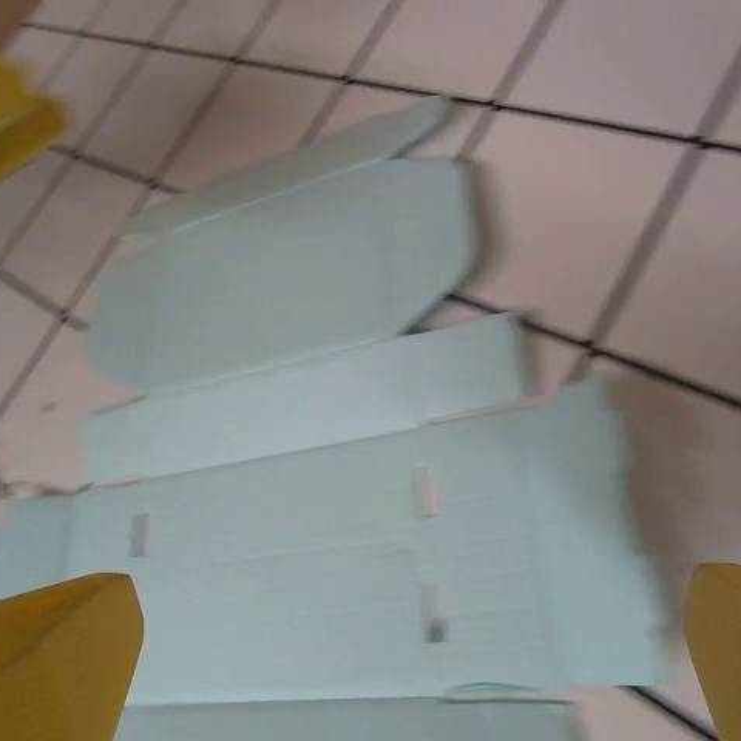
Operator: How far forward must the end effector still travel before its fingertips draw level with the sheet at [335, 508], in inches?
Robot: 5.4 inches.
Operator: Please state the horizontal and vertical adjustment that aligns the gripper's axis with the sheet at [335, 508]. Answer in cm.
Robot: Left: 2.8 centimetres, down: 9.1 centimetres.
